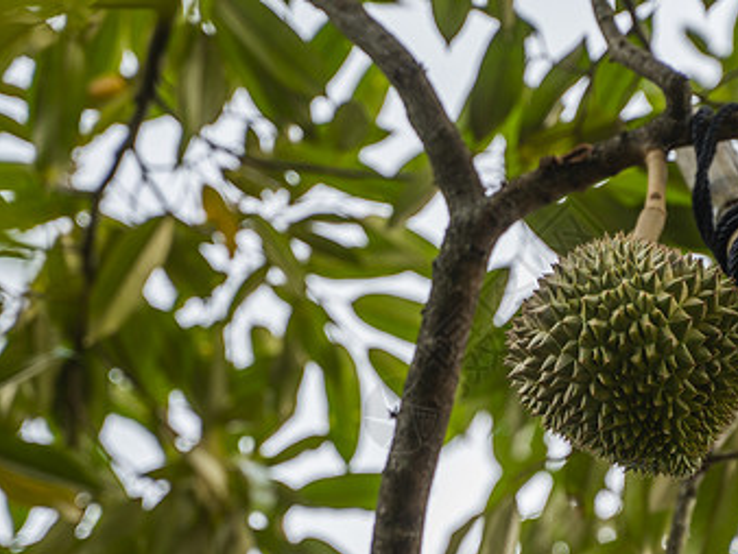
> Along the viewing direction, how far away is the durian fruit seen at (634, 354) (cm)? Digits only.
102.0
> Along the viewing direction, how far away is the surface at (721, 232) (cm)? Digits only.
103.0
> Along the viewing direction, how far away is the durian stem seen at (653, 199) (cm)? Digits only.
108.2
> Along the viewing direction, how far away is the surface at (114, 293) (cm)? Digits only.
155.8
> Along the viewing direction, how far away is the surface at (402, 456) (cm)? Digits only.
107.8
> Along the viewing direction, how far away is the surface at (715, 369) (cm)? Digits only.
101.6
